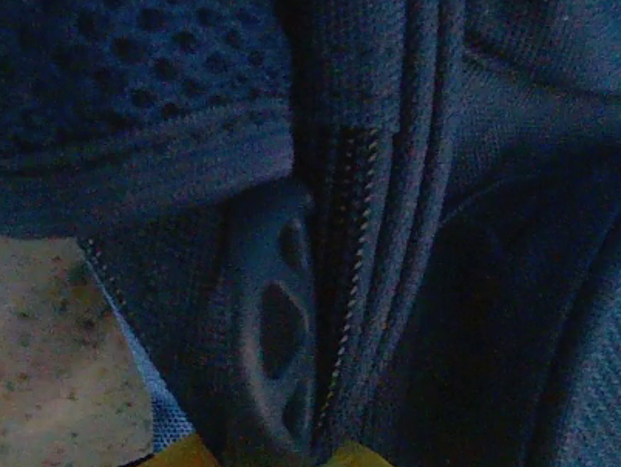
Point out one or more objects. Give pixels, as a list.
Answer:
- mesh panel (95,23)
- backpack (542,271)

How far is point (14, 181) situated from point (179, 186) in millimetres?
17

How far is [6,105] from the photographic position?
58 mm

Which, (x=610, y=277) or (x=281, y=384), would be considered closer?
(x=281, y=384)

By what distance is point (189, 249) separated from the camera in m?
0.064

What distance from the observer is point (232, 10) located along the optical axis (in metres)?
0.062

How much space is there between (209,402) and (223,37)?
4.0 centimetres

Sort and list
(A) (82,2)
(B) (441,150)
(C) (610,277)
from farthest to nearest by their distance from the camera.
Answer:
(C) (610,277)
(B) (441,150)
(A) (82,2)

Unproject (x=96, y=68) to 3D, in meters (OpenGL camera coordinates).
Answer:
(-0.020, 0.015, -0.055)

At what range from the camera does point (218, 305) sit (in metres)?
0.064

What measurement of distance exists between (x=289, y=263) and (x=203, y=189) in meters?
0.013

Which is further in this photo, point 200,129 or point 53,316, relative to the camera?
point 53,316

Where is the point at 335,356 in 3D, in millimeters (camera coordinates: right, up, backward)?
(3, -15, -75)

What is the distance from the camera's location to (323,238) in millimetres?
73

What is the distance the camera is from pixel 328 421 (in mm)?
77

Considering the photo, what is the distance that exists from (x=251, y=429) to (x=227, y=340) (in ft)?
0.038

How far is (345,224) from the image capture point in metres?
0.072

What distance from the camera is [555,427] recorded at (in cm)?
9.7
